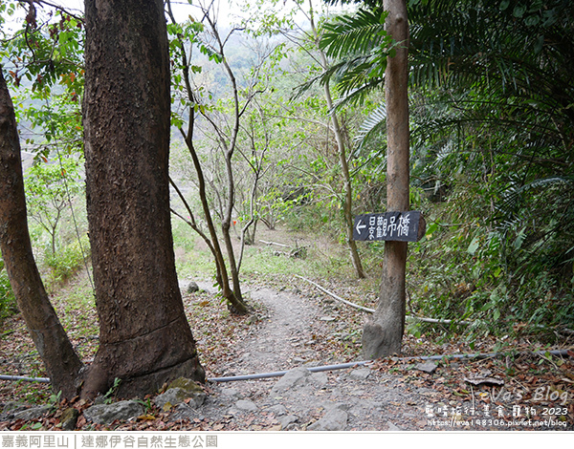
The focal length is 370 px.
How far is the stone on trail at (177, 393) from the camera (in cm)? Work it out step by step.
Opposite edges: (154, 398), (206, 397)
True span ≈ 36.7 cm
Span in pixels = √((206 - 154)² + (398 - 397)²) = 52 px
Depth = focal length × true span / span in pixels = 370 × 36.7 / 52 = 261.1 cm
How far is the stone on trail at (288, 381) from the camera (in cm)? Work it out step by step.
Opposite edges: (271, 389), (311, 372)
True span ≈ 36.1 cm
Span in pixels = √((311 - 271)² + (389 - 372)²) = 43 px
Depth = focal length × true span / span in pixels = 370 × 36.1 / 43 = 310.6 cm
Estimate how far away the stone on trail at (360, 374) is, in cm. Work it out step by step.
Opposite edges: (349, 374), (370, 374)
True span ≈ 17.0 cm
Span in pixels = 370 - 349 = 21 px
Depth = focal length × true span / span in pixels = 370 × 17.0 / 21 = 299.5 cm
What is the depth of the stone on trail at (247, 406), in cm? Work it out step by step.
Opposite edges: (235, 404), (257, 407)
True span ≈ 16.3 cm
Span in pixels = √((257 - 235)² + (407 - 404)²) = 22 px
Depth = focal length × true span / span in pixels = 370 × 16.3 / 22 = 274.1 cm
